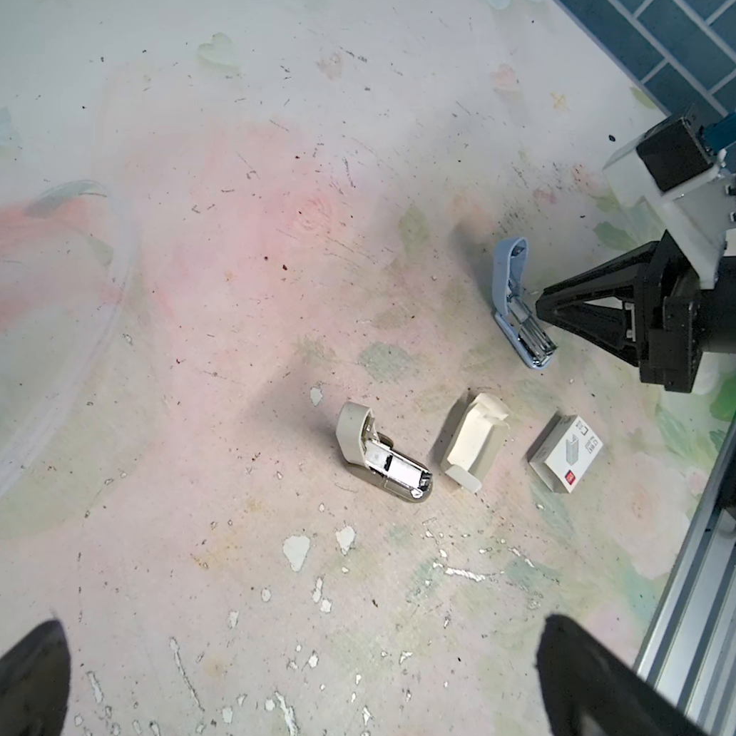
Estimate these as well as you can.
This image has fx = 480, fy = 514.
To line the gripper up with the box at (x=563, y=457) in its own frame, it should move 20.9 centimetres right and 14.3 centimetres down.
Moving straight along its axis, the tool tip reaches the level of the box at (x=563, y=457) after 23.9 centimetres.
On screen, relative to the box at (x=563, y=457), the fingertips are lower.
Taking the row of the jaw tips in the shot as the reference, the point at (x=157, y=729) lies below it.
